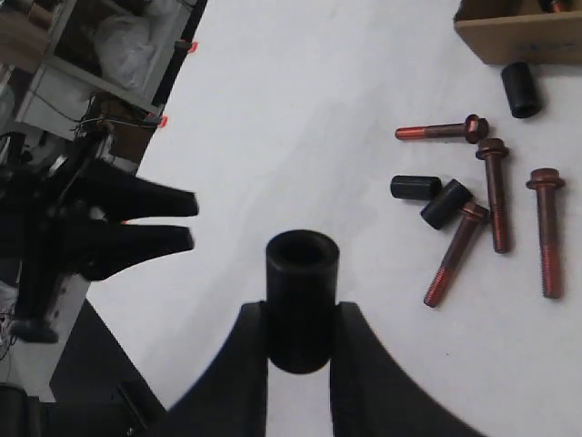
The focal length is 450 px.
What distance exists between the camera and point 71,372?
0.641 m

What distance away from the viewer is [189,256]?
0.519m

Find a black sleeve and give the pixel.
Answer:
(302,264)

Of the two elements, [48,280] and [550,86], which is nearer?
[48,280]

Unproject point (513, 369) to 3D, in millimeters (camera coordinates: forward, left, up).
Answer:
(254, -123, -96)

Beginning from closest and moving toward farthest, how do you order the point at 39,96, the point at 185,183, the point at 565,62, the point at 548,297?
the point at 548,297 → the point at 565,62 → the point at 185,183 → the point at 39,96

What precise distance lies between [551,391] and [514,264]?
7.1 cm

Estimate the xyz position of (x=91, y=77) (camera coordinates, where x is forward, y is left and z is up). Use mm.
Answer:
(2387, 1090, 646)

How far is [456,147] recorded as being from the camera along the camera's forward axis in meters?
0.323

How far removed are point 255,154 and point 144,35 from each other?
2.461 meters

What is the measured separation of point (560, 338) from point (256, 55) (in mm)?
453

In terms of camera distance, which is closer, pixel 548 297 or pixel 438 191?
pixel 548 297

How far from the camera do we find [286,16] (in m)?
0.544

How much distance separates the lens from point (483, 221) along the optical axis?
288mm

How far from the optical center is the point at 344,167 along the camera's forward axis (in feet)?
1.291

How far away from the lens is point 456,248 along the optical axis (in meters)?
0.289

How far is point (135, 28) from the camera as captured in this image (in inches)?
104.39

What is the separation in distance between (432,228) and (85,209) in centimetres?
22.9
